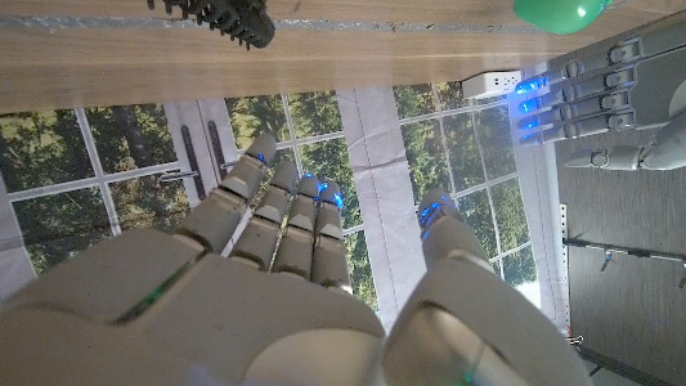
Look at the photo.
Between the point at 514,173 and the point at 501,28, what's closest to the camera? the point at 501,28
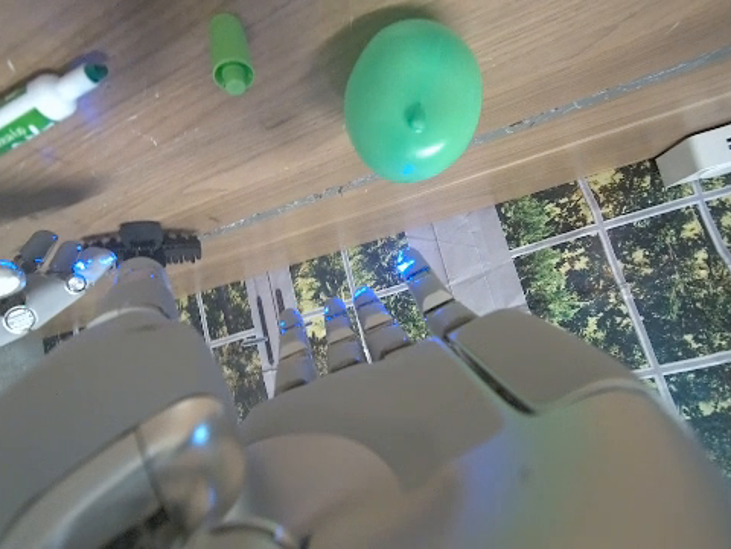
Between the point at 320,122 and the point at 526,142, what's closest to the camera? the point at 320,122
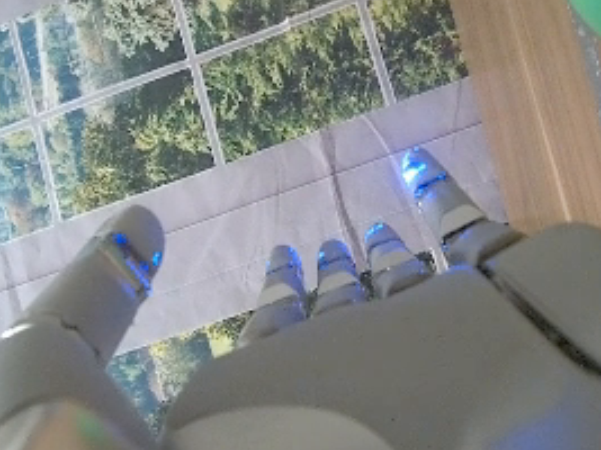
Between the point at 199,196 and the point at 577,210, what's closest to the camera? the point at 577,210
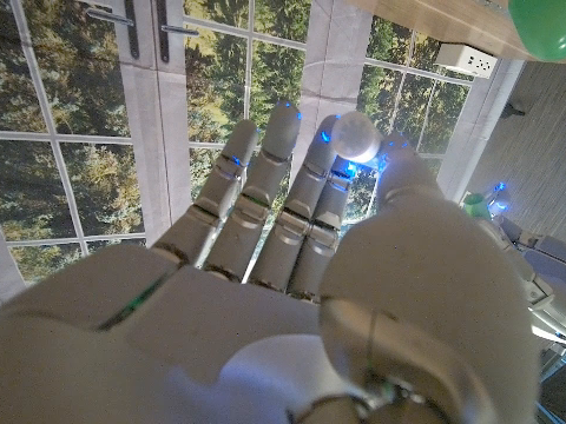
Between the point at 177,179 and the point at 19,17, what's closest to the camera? the point at 19,17
